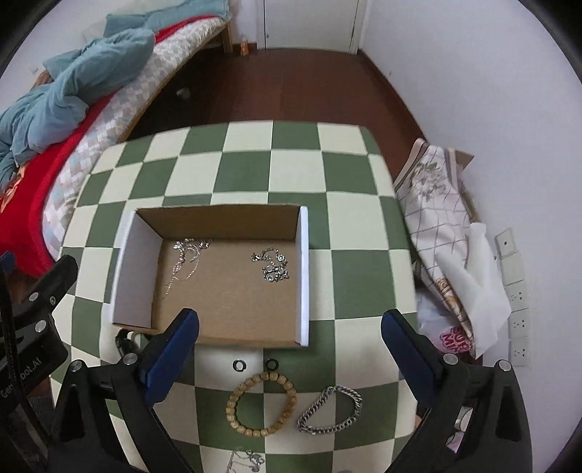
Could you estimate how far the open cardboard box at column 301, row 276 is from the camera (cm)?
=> It's about 18 cm away.
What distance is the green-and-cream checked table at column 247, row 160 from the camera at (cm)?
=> Around 31 cm.
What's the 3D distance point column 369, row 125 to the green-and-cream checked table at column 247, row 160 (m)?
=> Approximately 1.01 m.
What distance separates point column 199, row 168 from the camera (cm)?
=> Somewhere near 30 cm.
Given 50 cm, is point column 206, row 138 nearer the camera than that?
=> yes
